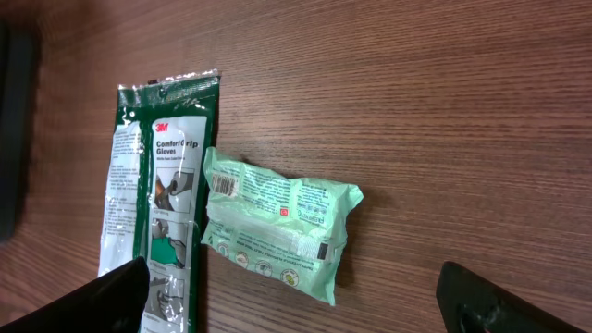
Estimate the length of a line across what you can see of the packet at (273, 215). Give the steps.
Physical span: about 6.6 cm
Edges: (258, 273), (283, 178)
Apparent span = sqrt((283 - 258)^2 + (273 - 178)^2) = 98 px
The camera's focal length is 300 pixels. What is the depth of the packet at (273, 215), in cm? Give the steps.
Distance = focal length * physical span / apparent span = 300 * 6.6 / 98 = 20.2 cm
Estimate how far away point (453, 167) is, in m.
0.181
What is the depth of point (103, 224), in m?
0.308
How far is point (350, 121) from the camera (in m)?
0.213
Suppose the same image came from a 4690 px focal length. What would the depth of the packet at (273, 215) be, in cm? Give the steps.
Distance = focal length * physical span / apparent span = 4690 * 6.6 / 98 = 315.9 cm
